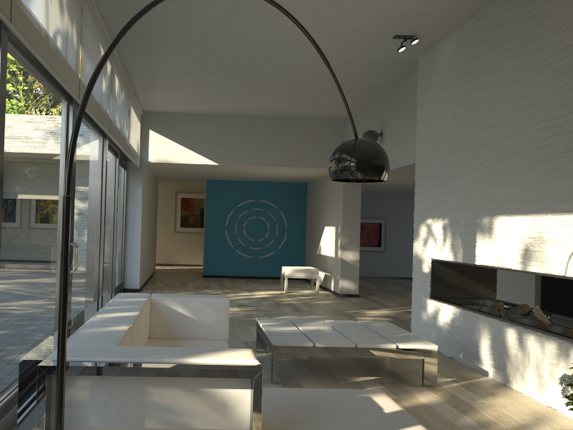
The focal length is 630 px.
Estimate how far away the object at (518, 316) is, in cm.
511.6
